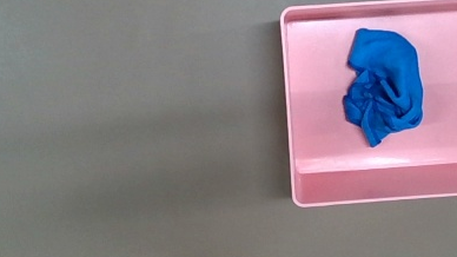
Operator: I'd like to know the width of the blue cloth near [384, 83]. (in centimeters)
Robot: Approximately 9.4 cm.
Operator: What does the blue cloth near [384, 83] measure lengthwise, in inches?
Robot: Approximately 5.6 in.
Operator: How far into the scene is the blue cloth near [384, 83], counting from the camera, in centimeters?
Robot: Approximately 59.6 cm.
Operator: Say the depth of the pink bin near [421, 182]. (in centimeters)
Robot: Approximately 59.3 cm.
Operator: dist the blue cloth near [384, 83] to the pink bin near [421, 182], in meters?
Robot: Approximately 0.137 m.
